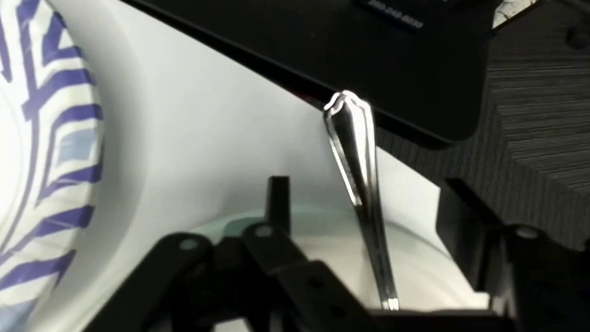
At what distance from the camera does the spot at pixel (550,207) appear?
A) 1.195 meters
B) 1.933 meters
A)
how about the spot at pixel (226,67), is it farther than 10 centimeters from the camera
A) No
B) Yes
B)
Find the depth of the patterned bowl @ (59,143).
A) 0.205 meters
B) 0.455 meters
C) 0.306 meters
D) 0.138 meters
D)
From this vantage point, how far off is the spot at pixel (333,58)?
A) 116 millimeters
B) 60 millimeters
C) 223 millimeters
C)
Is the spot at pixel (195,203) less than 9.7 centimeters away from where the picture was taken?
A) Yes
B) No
B)
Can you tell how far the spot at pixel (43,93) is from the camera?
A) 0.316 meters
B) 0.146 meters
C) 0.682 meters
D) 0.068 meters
B)
